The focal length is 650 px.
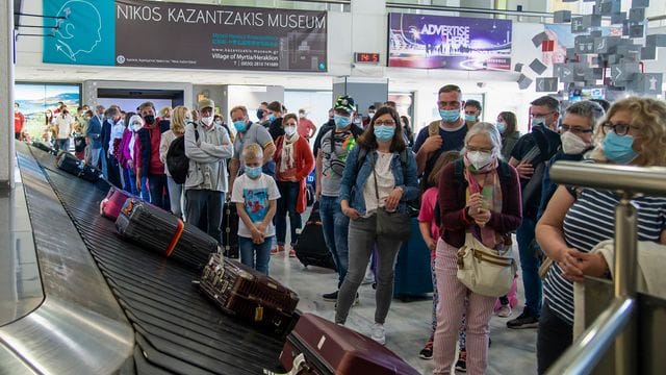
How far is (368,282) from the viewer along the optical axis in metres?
6.18

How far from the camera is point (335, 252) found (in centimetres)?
561

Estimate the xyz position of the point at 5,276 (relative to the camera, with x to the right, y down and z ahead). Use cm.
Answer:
(-118, 32, 233)

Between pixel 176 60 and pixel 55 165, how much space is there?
185 inches

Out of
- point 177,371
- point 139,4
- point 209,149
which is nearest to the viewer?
point 177,371

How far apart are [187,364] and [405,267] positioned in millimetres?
3054

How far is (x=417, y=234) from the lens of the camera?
18.0ft

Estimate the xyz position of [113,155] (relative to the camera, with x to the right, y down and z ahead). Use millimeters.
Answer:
(-4244, -615, 12562)

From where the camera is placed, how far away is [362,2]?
1494cm

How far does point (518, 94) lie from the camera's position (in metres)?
19.0

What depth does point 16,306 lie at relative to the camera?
1.97 meters

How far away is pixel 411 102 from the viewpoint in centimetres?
1972

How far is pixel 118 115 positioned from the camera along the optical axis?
13.0 meters

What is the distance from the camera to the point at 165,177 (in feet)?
28.2

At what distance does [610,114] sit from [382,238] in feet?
7.02

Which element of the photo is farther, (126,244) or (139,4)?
(139,4)

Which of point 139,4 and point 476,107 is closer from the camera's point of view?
point 476,107

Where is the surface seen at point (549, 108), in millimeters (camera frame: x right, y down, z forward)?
(1715, -621, 5125)

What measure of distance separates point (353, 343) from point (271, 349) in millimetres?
1150

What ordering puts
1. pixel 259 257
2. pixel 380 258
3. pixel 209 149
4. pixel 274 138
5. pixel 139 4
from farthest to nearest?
pixel 139 4 → pixel 274 138 → pixel 209 149 → pixel 259 257 → pixel 380 258

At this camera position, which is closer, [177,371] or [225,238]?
[177,371]

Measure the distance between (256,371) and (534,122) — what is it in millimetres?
3534

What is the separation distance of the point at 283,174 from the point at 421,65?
902cm
